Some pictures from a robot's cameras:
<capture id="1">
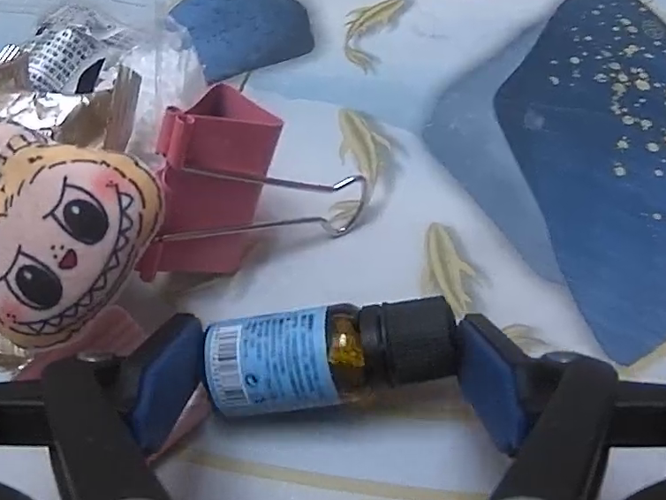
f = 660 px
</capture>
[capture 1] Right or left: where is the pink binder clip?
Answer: Left.
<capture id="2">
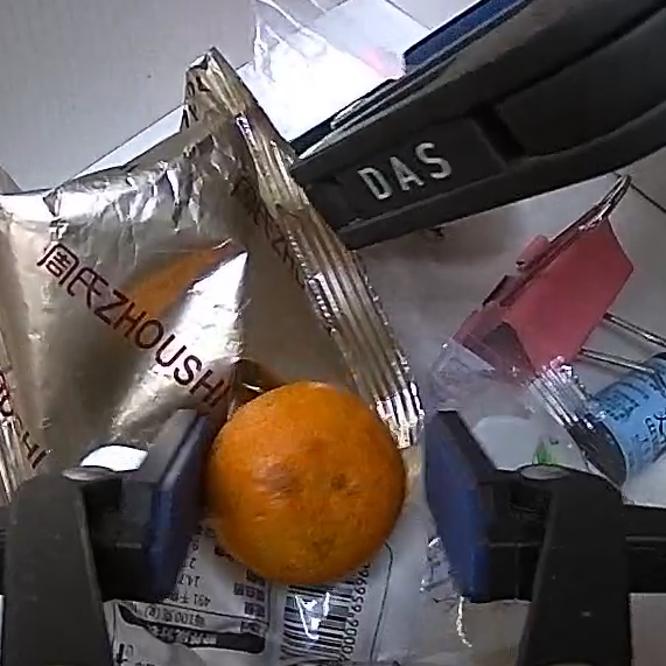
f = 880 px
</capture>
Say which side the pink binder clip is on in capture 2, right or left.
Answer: Right.
